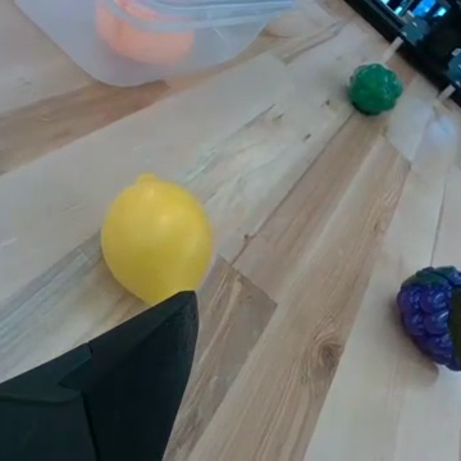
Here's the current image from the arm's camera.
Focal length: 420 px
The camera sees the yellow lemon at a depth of 15.3 cm.
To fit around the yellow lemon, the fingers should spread 4.6 cm.
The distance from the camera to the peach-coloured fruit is 20.4 cm.
